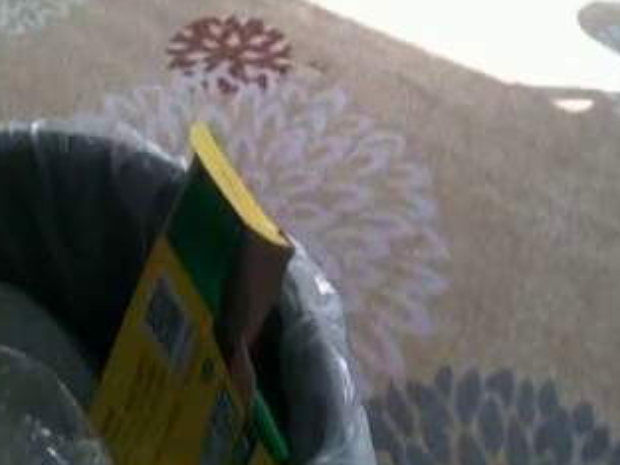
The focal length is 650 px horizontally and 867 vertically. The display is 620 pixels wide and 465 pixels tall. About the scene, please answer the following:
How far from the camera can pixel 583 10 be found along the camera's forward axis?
1.296 metres

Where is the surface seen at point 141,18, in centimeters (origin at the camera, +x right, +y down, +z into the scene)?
(-30.2, -28.7, 116.0)

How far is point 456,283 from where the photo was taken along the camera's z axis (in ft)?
2.589

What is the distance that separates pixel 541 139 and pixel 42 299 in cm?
91.0

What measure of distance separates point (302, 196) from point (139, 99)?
0.302 m

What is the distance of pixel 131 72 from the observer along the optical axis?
1.042 m

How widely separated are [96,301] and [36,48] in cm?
96.8

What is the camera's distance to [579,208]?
90.1cm

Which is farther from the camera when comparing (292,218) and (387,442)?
(292,218)

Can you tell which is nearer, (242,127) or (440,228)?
(440,228)

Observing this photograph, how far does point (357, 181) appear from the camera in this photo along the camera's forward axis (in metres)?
0.905

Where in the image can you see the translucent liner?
(325, 388)

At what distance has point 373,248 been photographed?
82.0cm

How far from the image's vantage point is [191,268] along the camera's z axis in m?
0.182

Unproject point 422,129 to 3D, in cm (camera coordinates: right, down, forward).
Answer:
(17.2, -11.8, 99.3)

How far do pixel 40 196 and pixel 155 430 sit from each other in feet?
0.220

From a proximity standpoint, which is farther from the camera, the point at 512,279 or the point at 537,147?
the point at 537,147

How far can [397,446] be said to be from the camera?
63.9 cm

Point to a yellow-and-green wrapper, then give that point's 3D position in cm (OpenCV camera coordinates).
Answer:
(187,345), at (-3.5, 2.4, 18.4)
